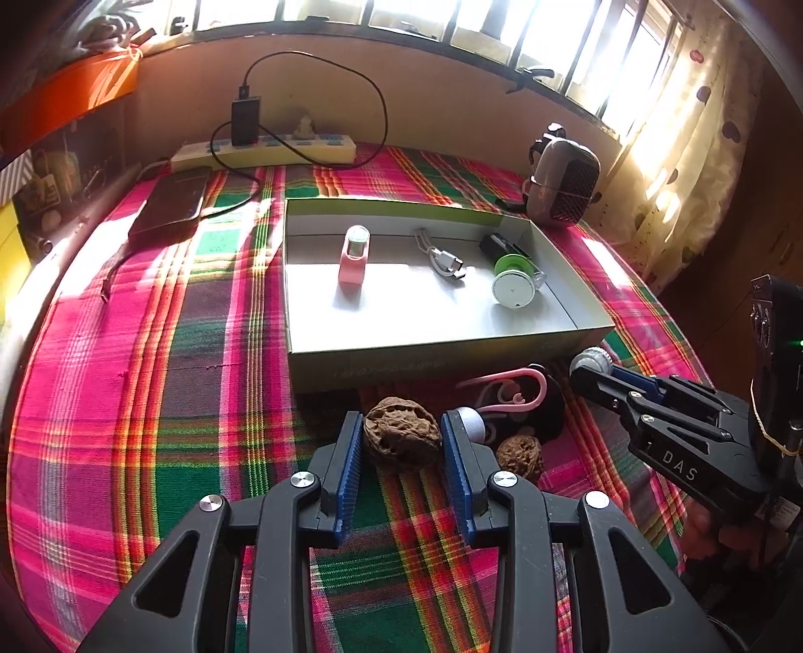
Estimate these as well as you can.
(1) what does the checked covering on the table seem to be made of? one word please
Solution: fabric
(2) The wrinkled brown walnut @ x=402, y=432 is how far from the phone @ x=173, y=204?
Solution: 30.1 cm
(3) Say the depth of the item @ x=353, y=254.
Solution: 21.3 cm
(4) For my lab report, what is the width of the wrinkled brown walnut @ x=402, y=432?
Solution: 2.9 cm
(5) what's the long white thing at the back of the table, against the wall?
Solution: it's a power strip with a black adapter plugged into it.
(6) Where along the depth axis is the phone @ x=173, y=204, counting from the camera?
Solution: 22.0 cm
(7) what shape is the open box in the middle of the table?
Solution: rectangular and shallow
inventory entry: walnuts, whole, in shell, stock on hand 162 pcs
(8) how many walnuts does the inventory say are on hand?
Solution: 162 pcs
